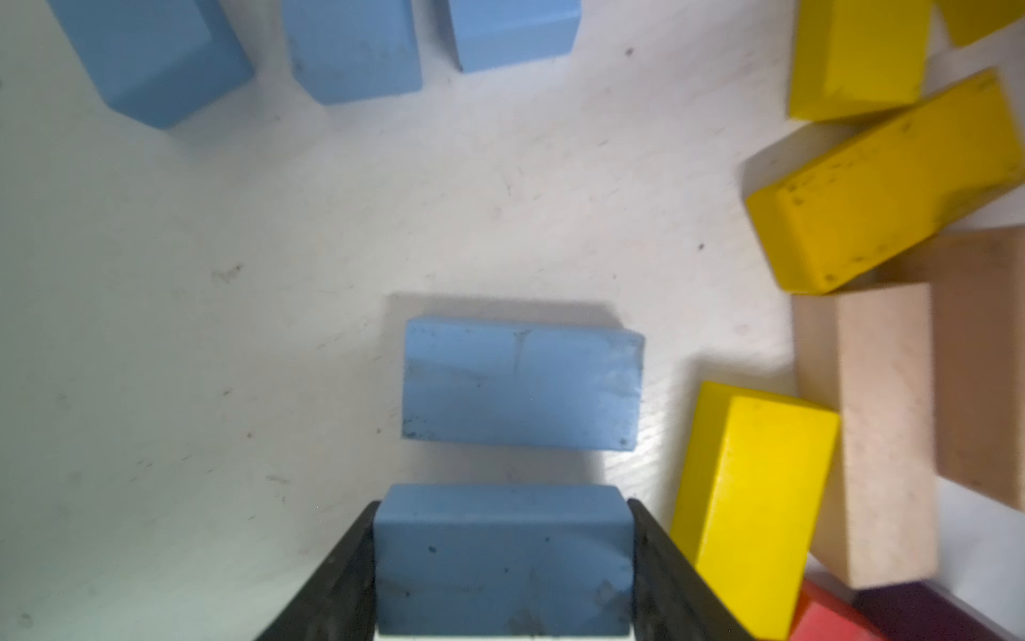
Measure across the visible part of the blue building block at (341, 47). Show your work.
Real span ~ 2.9 cm
Edges: (290, 54), (415, 37)
Span in pixels = sqrt((415 - 290)**2 + (54 - 37)**2) = 126 px
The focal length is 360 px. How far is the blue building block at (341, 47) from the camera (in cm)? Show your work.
Distance from the camera = focal length * real span / span in pixels = 360 * 2.9 / 126 = 8.3 cm
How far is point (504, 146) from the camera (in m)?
0.098
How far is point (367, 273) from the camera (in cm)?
10.1
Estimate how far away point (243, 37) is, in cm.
9.6
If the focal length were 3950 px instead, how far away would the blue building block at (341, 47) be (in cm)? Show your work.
Distance from the camera = focal length * real span / span in pixels = 3950 * 2.9 / 126 = 90.9 cm
